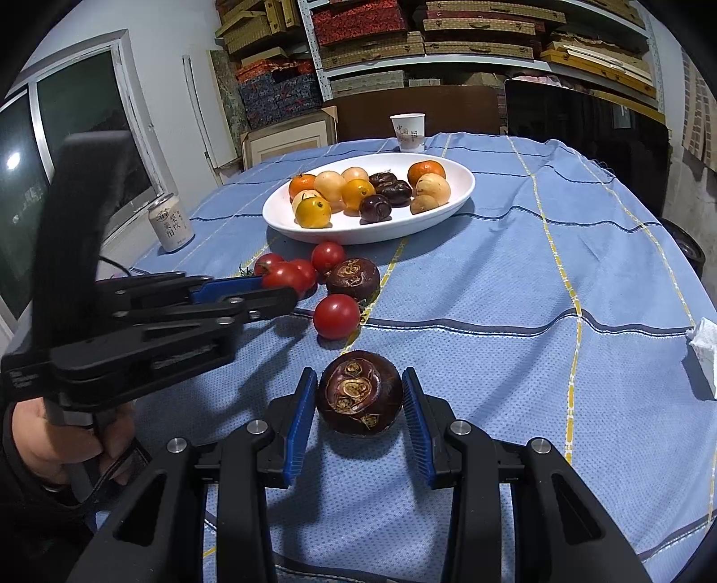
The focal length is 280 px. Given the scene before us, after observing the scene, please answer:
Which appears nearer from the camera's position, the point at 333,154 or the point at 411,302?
the point at 411,302

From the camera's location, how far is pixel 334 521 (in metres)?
0.10

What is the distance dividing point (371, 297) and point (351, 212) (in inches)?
5.63

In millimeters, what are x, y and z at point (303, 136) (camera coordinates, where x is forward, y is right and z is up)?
(1289, -314, 929)

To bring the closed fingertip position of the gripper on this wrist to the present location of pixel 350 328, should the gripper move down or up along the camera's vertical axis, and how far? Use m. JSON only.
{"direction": "up", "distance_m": 0.022}

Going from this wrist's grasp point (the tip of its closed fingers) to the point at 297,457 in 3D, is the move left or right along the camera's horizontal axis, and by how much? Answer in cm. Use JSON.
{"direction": "left", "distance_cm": 2.0}

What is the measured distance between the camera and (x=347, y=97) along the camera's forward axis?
1.15m

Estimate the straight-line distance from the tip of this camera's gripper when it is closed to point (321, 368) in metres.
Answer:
0.05

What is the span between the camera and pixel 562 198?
27.7 centimetres

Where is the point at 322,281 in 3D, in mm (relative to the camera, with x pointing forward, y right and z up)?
(236, -33, 21)

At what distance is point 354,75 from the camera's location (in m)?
1.08

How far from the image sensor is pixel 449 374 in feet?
0.50

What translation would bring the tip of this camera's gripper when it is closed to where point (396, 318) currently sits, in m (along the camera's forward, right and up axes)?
(0.064, 0.025, 0.028)

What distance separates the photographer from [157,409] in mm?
164

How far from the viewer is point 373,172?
1.292 ft

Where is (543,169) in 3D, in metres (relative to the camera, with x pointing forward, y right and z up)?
(0.321, 0.284, 0.211)

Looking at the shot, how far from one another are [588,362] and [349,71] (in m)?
1.55

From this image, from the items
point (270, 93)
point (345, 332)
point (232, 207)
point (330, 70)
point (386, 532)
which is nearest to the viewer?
point (386, 532)

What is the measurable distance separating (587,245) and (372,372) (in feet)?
0.83

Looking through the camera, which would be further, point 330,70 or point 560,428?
point 330,70

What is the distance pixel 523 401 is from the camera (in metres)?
0.12

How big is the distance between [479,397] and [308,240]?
19.8cm

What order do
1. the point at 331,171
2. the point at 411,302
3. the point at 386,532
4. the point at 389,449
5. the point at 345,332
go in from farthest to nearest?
1. the point at 331,171
2. the point at 411,302
3. the point at 345,332
4. the point at 389,449
5. the point at 386,532

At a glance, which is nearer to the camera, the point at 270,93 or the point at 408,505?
the point at 408,505

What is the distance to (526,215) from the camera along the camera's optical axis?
0.25 meters

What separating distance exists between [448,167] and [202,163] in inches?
60.84

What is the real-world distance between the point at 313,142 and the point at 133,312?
149.8 centimetres
